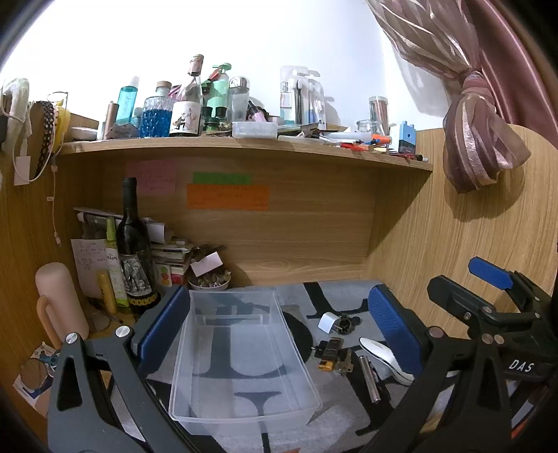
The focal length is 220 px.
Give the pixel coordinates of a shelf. (244, 145)
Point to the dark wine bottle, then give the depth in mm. (134, 251), 320 mm
